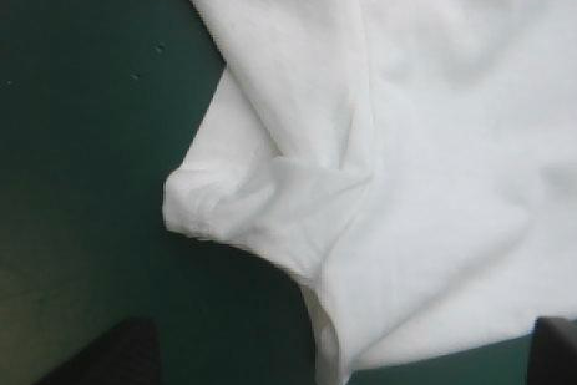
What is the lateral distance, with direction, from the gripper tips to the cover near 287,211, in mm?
It's 20 mm to the left.

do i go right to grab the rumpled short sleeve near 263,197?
No

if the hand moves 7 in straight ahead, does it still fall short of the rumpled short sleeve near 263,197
No

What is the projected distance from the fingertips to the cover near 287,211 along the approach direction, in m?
0.088 m.

